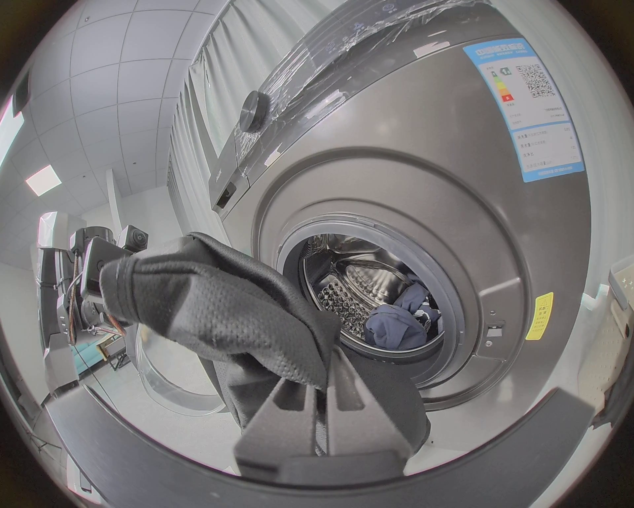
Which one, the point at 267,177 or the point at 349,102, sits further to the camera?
the point at 267,177

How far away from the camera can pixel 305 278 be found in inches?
15.48

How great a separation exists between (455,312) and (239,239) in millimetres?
398

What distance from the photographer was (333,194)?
0.609ft

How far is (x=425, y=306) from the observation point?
1.252ft

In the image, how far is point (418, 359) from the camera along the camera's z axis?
0.810 feet

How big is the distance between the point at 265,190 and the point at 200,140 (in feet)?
4.821

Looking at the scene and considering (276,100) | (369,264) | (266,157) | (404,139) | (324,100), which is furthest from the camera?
(369,264)

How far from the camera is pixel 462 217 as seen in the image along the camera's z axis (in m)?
0.111

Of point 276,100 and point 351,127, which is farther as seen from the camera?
point 276,100

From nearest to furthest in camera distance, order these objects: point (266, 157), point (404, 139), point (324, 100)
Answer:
1. point (404, 139)
2. point (324, 100)
3. point (266, 157)

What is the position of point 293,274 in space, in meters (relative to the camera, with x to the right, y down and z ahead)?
(-0.048, 0.044, 0.346)

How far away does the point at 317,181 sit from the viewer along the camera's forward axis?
19.0 centimetres

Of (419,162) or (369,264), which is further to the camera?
(369,264)

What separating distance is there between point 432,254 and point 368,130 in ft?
0.405

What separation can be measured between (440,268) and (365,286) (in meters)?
0.469

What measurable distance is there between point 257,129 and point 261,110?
2.7cm

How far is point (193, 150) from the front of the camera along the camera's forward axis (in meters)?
1.254

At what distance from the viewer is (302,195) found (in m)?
0.215

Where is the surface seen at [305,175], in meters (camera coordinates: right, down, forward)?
(-0.013, -0.094, 0.196)

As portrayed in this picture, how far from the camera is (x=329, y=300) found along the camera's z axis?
0.571 meters

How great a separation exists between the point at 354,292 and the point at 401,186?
509 mm

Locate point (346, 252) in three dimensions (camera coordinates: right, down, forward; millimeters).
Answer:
(99, -2, 577)
